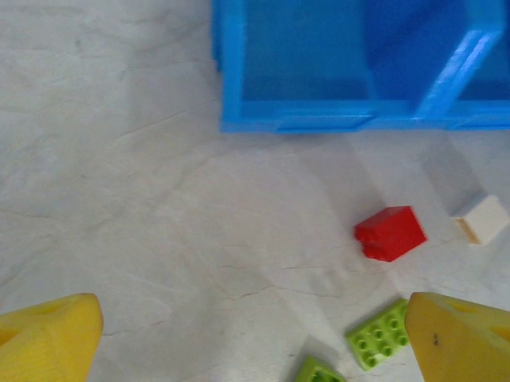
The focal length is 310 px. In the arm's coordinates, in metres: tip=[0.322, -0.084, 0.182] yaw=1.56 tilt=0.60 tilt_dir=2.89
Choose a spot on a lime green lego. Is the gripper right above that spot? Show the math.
Lime green lego: pixel (374, 341)
Going straight down, the gripper lands at: (218, 261)
Gap right in the picture ~ 0.129 m
Gap up in the picture ~ -0.068 m
Picture right, in the arm's axes = (cos(yaw), sin(yaw)) = (cos(1.56), sin(1.56)) = (0.011, 1.000)
Picture up, in the arm's axes = (-sin(yaw), cos(yaw)) = (-1.000, 0.011)
Move = gap right * picture right + gap up * picture up = 0.129 * (0.011, 1.000) + (-0.068) * (-1.000, 0.011) = (0.069, 0.128) m
Goal = tip + move = (0.322, -0.084) + (0.069, 0.128) = (0.391, 0.044) m
Distance to move = sqrt(0.069**2 + 0.128**2) = 0.145 m
Lined up (within 0.02 m)? 0.145 >= 0.02, so no
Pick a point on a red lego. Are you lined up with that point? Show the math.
Red lego: pixel (392, 232)
Going straight down, the gripper lands at: (218, 261)
Gap right in the picture ~ 0.134 m
Gap up in the picture ~ 0.022 m
Picture right, in the arm's axes = (cos(yaw), sin(yaw)) = (cos(1.56), sin(1.56)) = (0.011, 1.000)
Picture up, in the arm's axes = (-sin(yaw), cos(yaw)) = (-1.000, 0.011)
Move = gap right * picture right + gap up * picture up = 0.134 * (0.011, 1.000) + 0.022 * (-1.000, 0.011) = (-0.021, 0.134) m
Goal = tip + move = (0.322, -0.084) + (-0.021, 0.134) = (0.301, 0.050) m
Distance to move = sqrt((-0.021)**2 + 0.134**2) = 0.136 m
Lined up (within 0.02 m)? 0.136 >= 0.02, so no
